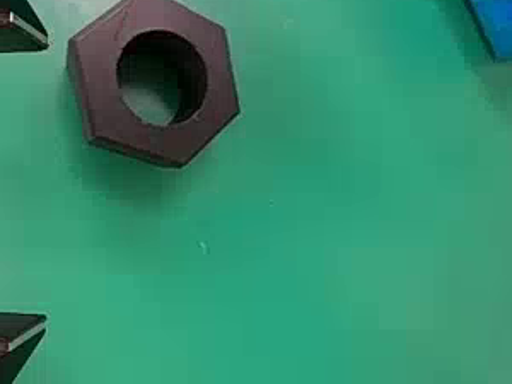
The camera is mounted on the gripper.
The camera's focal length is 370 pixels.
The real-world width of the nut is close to 9.9 centimetres.
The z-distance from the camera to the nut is 19.6 centimetres.
